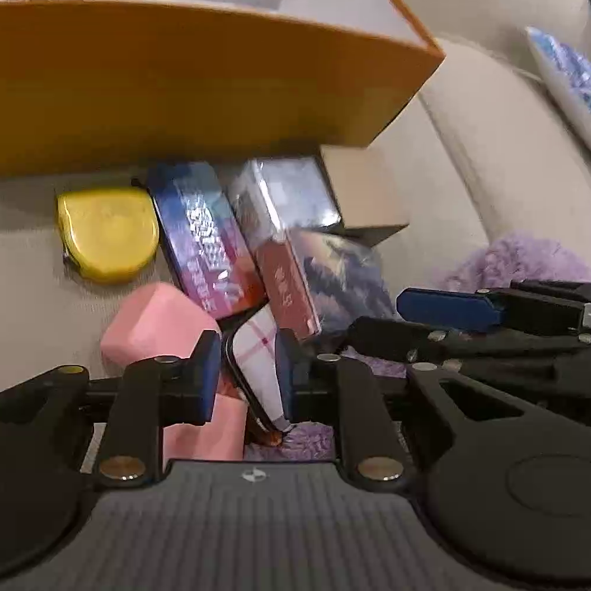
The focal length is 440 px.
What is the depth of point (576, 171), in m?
0.576
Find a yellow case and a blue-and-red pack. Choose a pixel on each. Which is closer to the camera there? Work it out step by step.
Yellow case: at (109, 234), depth ≈ 21.4 cm
Blue-and-red pack: at (201, 237), depth ≈ 23.8 cm
Depths: 21.4 < 23.8
Closer: yellow case
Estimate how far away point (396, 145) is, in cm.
38.3
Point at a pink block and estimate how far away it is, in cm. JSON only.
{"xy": [157, 331], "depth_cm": 19.6}
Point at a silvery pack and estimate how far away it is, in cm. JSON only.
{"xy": [287, 193], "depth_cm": 23.5}
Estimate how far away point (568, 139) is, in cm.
63.2
